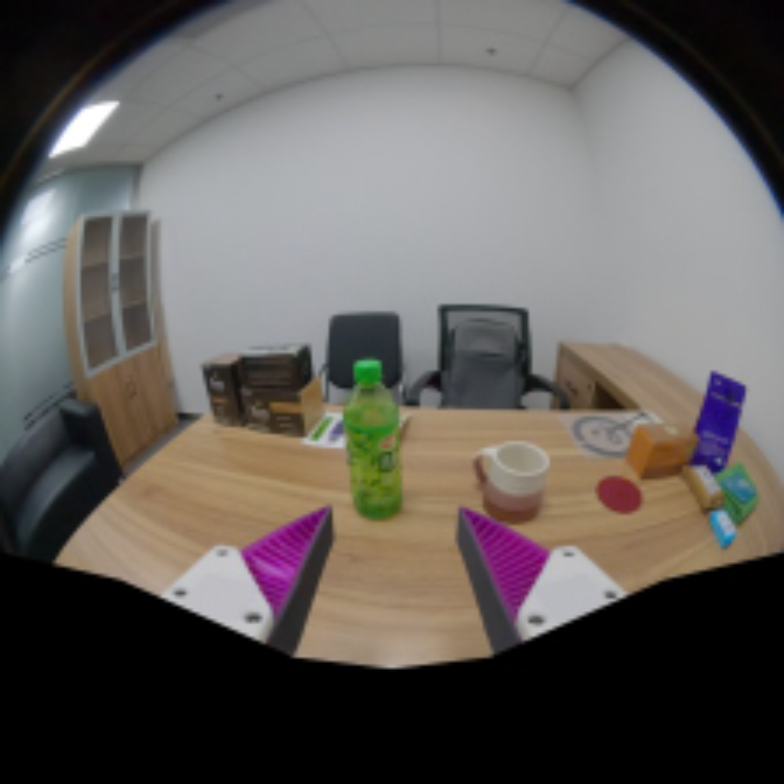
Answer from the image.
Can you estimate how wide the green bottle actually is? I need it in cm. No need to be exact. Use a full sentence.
The estimated width of the green bottle is 7 centimetres.
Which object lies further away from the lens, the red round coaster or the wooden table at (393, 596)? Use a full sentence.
Of the red round coaster and the wooden table, the more distant from the viewpoint is the red round coaster.
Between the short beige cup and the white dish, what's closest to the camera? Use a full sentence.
Between the short beige cup and the white dish, the lens is nearest to the short beige cup.
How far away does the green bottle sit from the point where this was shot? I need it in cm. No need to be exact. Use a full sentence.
Seen from the camera, the green bottle lies at a depth of 39 centimetres.
